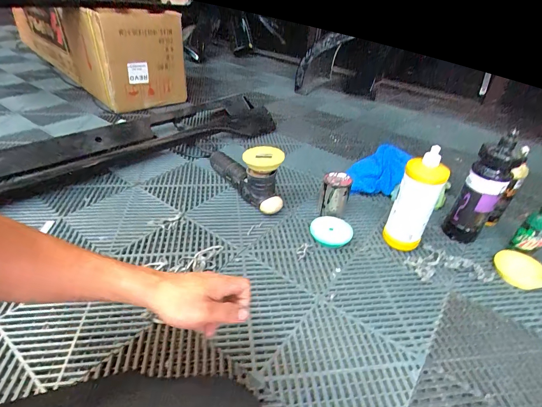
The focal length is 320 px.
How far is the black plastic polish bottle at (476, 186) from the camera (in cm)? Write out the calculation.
Edge pixels: (514, 128), (457, 242)
Physical size ~ 28.9 cm
Apparent size = sqrt((514 - 457)**2 + (242 - 128)**2) = 127 px
Distance from the camera = focal length * physical size / apparent size = 320 * 28.9 / 127 = 72.8 cm
